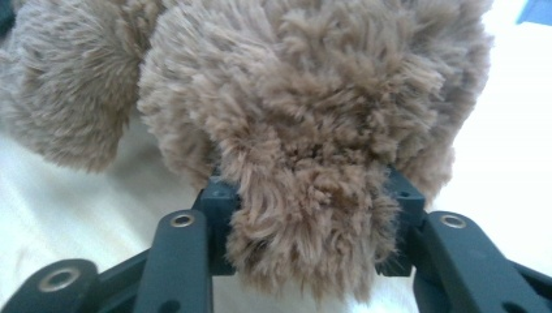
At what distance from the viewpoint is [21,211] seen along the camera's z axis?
0.16 meters

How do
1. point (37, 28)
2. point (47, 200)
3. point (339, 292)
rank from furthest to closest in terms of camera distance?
point (47, 200)
point (37, 28)
point (339, 292)

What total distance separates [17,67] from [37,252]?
0.298 ft

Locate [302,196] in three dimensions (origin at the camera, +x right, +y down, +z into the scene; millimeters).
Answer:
(7, 10, 71)

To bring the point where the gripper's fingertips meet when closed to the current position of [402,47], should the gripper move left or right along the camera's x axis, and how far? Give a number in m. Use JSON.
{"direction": "right", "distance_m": 0.025}

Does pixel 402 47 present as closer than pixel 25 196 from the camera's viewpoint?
Yes

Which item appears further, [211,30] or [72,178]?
[72,178]

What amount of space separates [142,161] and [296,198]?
0.509 ft

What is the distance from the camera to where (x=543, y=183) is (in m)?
0.17

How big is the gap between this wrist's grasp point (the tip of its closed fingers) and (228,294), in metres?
0.06

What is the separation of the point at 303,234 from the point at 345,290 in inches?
0.74

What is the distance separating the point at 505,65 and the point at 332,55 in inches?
12.13

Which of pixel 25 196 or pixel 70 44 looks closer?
pixel 70 44

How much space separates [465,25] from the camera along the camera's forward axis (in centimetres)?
7.6

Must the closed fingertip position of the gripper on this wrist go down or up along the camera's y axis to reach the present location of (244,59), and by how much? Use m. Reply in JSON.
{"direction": "up", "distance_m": 0.033}

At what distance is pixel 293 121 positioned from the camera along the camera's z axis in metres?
0.07

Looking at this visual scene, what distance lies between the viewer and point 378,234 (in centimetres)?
7.3

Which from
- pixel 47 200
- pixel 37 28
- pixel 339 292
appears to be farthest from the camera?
pixel 47 200

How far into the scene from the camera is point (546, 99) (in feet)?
0.77

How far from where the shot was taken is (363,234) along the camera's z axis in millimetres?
71

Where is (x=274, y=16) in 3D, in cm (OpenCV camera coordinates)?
(0.0, -3.9, 7.9)

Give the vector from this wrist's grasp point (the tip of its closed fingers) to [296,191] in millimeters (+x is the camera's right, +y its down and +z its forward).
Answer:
(-4, 2, -41)

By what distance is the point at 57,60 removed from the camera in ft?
0.40

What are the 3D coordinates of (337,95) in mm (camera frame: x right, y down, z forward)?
(16, -16, 74)

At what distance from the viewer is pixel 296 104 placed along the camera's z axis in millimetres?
74

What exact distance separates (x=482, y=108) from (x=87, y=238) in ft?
0.95
